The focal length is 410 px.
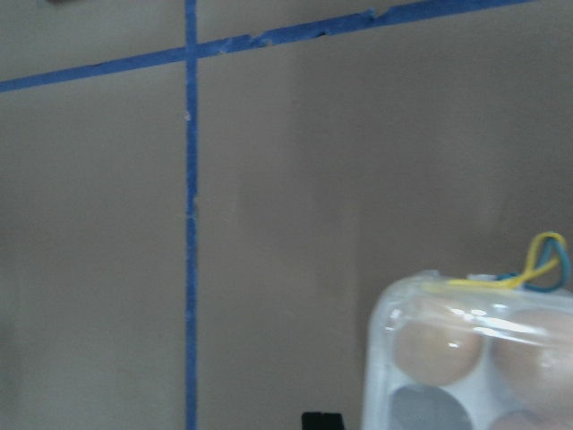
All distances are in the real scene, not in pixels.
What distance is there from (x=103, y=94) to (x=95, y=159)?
2.08 inches

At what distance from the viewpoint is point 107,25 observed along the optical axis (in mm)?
327

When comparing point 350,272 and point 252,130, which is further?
point 252,130

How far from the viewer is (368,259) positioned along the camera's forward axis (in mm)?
244

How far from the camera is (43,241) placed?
370mm

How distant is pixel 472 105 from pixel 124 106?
0.816ft

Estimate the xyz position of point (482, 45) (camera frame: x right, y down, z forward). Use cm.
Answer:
(10.1, -8.8, 21.5)

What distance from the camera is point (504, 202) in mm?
213

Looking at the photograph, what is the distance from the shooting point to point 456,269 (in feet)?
0.734

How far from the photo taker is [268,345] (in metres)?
0.275

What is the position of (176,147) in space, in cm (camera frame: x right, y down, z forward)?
(-8.1, -4.8, 30.2)

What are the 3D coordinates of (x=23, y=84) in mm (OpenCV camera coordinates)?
(-240, -117, 375)

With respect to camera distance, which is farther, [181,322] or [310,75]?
[181,322]

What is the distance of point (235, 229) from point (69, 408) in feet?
0.775

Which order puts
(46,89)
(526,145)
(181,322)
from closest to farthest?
(526,145), (181,322), (46,89)

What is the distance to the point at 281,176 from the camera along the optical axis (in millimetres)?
267

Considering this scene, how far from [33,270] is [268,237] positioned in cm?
24.6

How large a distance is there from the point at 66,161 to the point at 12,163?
0.074 m

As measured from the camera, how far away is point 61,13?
1.147 feet

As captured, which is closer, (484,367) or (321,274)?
(484,367)

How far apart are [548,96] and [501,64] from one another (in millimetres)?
28

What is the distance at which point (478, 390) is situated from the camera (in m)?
0.188

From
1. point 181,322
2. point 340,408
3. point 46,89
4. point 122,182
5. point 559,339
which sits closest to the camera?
point 559,339
